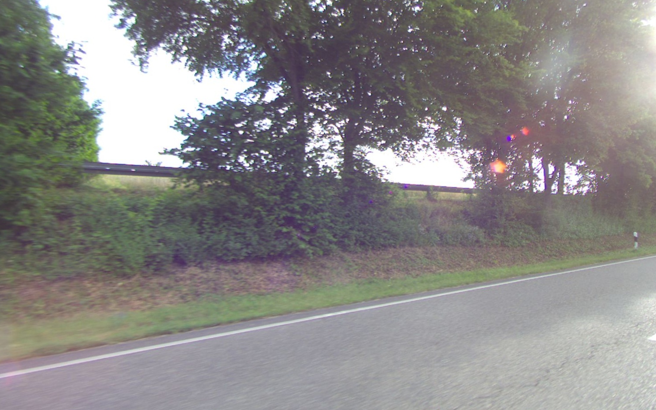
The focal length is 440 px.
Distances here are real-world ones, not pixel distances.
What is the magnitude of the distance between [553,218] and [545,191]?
1.62 meters

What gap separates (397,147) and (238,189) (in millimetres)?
6802

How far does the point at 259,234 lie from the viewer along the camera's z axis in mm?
11290

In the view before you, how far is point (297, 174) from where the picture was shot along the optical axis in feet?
40.9

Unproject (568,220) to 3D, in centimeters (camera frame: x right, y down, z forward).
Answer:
(1301, 78, 2372)

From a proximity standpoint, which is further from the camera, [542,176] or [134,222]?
[542,176]

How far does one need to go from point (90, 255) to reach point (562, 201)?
24612mm

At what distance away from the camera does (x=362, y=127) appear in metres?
13.3

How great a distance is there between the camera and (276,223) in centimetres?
1163

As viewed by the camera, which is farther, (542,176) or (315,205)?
(542,176)

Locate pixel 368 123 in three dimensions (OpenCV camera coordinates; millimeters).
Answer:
(1195, -2335, 13094)

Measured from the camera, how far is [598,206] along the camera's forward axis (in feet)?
103

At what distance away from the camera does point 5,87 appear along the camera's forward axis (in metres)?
8.16

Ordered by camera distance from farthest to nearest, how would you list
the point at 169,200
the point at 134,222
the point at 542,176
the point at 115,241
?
the point at 542,176 > the point at 169,200 > the point at 134,222 > the point at 115,241

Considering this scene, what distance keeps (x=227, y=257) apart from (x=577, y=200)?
81.0 ft

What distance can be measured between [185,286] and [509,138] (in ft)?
54.3

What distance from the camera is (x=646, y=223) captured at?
33.3 meters

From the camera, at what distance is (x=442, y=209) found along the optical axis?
61.8 feet

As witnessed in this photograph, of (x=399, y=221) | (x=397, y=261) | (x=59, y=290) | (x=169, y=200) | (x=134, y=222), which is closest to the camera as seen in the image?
(x=59, y=290)

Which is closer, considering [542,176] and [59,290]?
[59,290]

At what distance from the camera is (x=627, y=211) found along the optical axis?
3156cm

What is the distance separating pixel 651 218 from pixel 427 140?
26.5 m

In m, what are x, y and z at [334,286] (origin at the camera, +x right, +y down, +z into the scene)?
(0.16, 1.86, 10.32)
